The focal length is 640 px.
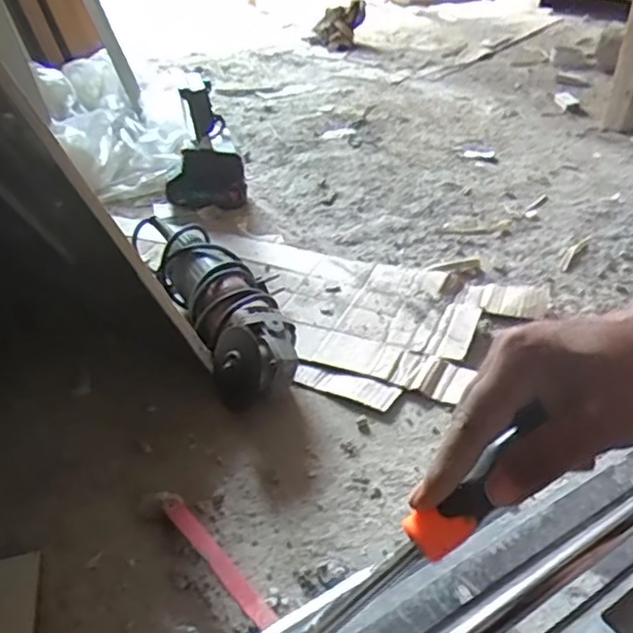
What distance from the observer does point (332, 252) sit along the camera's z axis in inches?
34.22

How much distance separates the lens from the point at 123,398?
24.16 inches

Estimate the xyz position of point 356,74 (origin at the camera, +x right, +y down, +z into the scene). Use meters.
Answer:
(0.107, -0.649, 1.720)

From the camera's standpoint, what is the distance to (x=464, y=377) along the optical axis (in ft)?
2.07

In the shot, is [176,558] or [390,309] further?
[390,309]

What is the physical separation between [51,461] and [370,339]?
331 mm

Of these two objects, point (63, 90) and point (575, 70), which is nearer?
point (63, 90)

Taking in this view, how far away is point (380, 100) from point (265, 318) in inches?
42.06

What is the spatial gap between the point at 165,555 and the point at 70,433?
17.3cm

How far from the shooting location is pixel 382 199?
1004 mm

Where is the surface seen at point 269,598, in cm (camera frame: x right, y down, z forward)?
(-3.2, 19.3, 44.0)

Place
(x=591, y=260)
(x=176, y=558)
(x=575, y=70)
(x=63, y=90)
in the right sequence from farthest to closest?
(x=575, y=70)
(x=63, y=90)
(x=591, y=260)
(x=176, y=558)

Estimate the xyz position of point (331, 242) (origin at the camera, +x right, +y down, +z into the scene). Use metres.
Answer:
(0.021, -0.103, 0.891)

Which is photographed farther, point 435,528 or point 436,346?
point 436,346

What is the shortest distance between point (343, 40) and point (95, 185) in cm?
116.3

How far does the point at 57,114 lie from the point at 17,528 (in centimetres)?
111.8

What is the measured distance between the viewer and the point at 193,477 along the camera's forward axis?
0.54m

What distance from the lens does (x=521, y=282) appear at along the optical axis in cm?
77.7

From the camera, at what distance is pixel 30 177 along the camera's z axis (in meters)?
1.00

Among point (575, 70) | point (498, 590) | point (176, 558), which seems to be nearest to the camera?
point (498, 590)

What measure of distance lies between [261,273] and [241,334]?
244mm

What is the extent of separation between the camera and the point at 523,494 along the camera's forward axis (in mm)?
289

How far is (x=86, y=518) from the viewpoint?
50.1cm
